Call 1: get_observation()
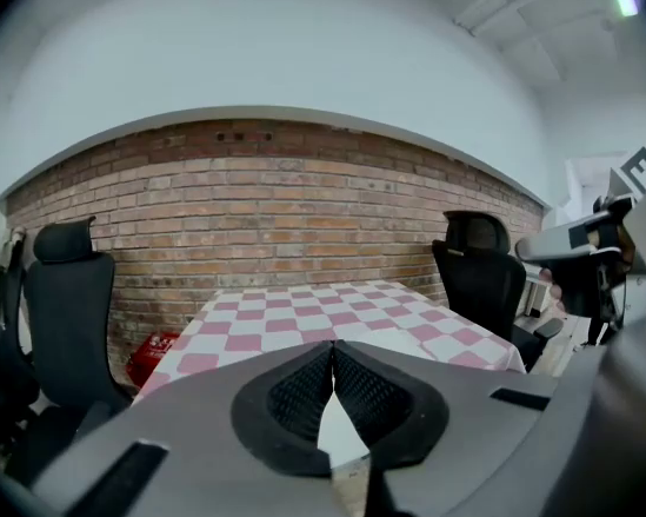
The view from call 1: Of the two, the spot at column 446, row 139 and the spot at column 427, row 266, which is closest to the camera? Closer: the spot at column 446, row 139
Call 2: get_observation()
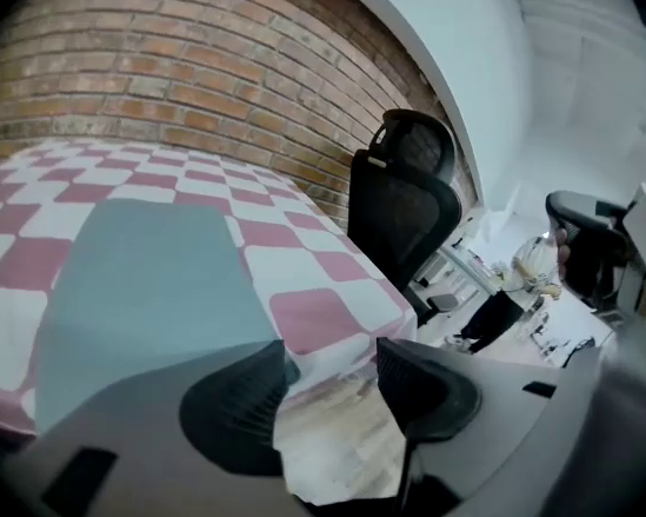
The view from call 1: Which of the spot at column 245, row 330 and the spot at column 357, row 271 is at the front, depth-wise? the spot at column 245, row 330
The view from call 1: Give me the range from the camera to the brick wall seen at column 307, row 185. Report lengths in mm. Depth: 682 mm.
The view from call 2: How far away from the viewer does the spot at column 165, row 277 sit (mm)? The camera is 111 mm from the spot at column 165, row 277.
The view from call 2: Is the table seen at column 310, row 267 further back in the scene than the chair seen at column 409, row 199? No.
